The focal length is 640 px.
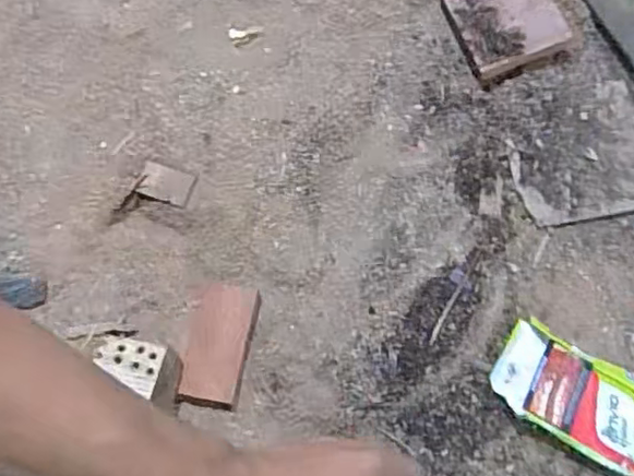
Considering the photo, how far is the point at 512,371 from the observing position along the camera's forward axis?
16.69 inches

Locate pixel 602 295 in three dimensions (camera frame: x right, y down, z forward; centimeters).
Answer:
(20.2, 4.0, 44.4)

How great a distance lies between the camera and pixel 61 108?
50.2cm

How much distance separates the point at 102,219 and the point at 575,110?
36.3cm

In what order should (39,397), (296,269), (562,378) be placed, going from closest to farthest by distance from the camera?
(39,397) → (562,378) → (296,269)

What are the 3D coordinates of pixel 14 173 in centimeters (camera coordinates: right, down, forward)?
(-22.2, -4.9, 48.7)

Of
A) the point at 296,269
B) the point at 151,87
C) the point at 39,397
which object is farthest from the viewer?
the point at 151,87

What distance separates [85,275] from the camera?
0.461m

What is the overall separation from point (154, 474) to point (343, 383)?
0.499ft

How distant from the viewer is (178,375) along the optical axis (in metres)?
0.434

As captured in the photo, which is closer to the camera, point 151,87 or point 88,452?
point 88,452

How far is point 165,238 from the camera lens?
0.466 meters

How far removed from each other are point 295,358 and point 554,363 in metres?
0.171

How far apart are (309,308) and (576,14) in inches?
12.55

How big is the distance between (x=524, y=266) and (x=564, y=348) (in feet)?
0.207

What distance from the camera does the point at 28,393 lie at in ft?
0.967

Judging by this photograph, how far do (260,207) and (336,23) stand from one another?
17.1cm

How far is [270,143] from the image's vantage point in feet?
1.595

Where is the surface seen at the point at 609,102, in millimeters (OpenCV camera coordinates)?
(228, -106, 482)

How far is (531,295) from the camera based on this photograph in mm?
445

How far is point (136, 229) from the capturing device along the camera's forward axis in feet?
1.535

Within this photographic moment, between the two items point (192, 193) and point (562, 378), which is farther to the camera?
point (192, 193)
